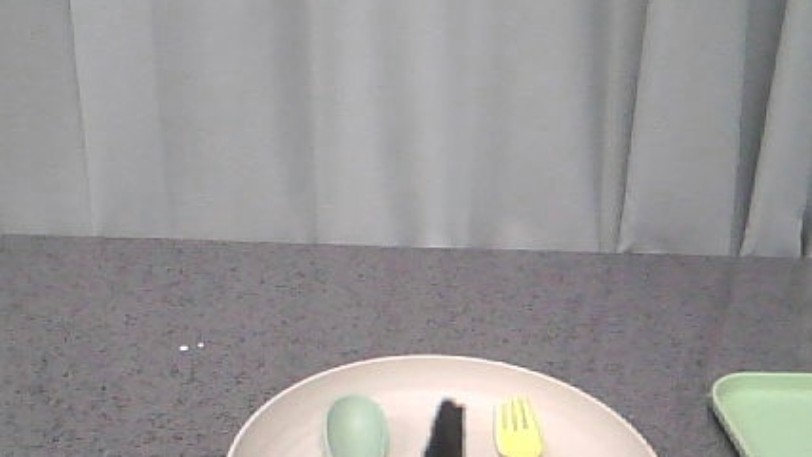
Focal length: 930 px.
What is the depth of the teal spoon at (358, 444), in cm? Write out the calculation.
Physical span ~ 3.3 cm
Opposite edges: (326, 444), (386, 444)
Span in the image = 386 - 326 = 60 px
Depth = focal length * physical span / span in the image = 930 * 3.3 / 60 = 51.1 cm
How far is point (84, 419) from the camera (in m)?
0.55
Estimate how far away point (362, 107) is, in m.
0.73
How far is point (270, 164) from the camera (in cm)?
75.0
